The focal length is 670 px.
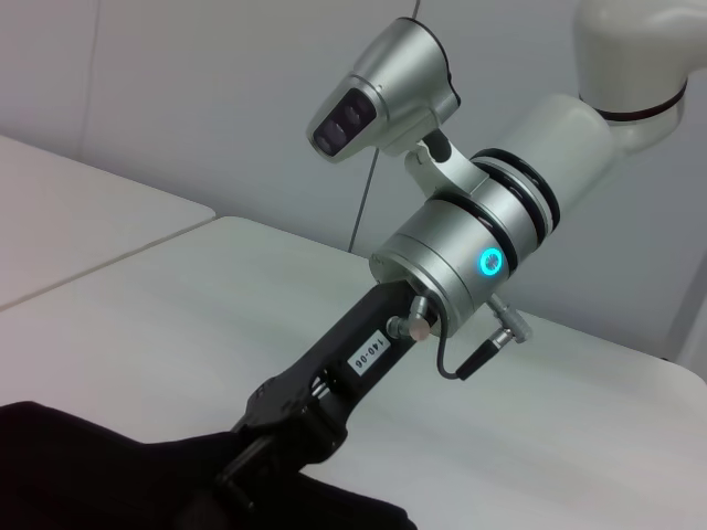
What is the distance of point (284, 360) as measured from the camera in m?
0.526

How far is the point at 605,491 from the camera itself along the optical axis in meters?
0.470

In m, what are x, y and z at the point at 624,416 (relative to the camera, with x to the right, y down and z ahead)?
(0.243, 0.129, 0.592)

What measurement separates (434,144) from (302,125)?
483mm

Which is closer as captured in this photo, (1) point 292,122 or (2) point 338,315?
(2) point 338,315

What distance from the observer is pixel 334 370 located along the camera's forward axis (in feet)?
1.024

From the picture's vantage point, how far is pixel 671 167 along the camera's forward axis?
0.752 meters

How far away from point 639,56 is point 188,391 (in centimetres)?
33.5

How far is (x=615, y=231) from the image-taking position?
0.781 m

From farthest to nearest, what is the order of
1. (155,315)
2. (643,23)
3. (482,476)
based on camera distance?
1. (155,315)
2. (482,476)
3. (643,23)

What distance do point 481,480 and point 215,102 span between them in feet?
1.895

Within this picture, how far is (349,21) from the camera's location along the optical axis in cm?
77.2

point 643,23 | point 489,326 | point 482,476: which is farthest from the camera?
point 489,326

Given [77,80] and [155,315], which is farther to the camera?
[77,80]

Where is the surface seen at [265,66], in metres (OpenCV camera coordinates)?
(-0.096, -0.242, 0.807)

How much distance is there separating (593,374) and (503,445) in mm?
218

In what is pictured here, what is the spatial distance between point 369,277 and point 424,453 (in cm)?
32.8

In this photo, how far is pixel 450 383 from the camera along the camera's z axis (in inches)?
22.19

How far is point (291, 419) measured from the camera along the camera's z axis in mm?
295

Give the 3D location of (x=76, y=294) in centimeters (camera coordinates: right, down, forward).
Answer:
(-21.6, 2.0, 54.3)

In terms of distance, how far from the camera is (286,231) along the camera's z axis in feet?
2.836

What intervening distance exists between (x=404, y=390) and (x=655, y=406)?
0.261 meters
